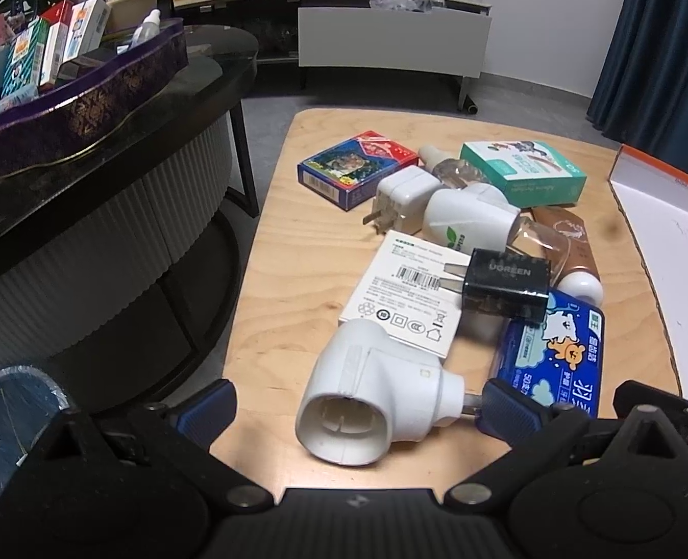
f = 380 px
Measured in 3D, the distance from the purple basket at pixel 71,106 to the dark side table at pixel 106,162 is 2.4in.
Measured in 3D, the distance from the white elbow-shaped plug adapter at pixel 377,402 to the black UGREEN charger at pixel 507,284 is 3.7in.
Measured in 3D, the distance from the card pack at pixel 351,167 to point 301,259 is 3.7in.
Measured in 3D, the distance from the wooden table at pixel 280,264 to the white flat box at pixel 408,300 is 3.7in.
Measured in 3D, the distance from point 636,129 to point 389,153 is 61.5in.
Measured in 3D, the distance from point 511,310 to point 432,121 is 12.0in.
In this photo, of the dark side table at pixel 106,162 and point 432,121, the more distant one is point 432,121.
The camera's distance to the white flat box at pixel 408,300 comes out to 7.9in.
